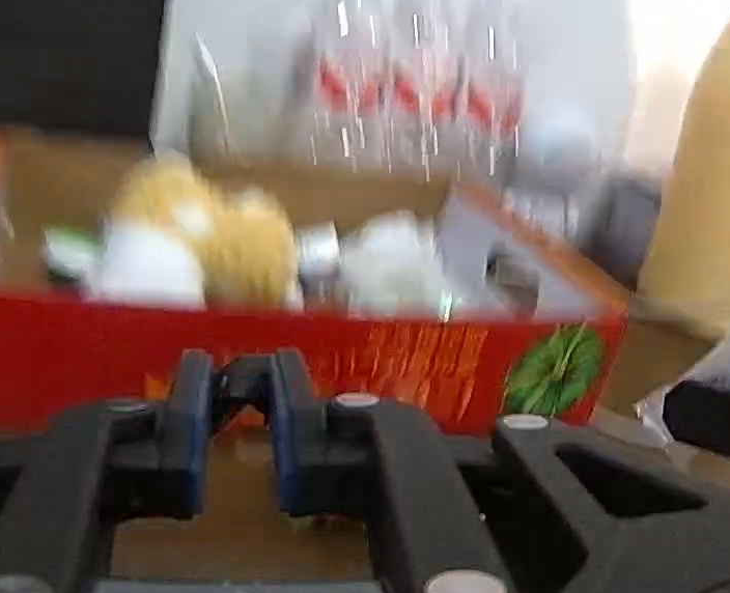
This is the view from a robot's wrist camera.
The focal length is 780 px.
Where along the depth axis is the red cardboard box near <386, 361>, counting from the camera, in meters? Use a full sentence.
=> Along the camera's viewing axis, the red cardboard box near <386, 361> is 0.347 meters out.
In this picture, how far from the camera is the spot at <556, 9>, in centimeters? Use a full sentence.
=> The spot at <556, 9> has a depth from the camera of 65.8 centimeters.
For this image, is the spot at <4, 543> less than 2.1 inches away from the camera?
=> No
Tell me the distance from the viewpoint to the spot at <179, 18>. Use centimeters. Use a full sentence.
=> The range from the camera to the spot at <179, 18> is 57.7 centimeters.
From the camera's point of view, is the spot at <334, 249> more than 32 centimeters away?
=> Yes
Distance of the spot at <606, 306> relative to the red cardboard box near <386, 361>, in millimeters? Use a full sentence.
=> As the crow flies, the red cardboard box near <386, 361> to the spot at <606, 306> is 133 millimeters.
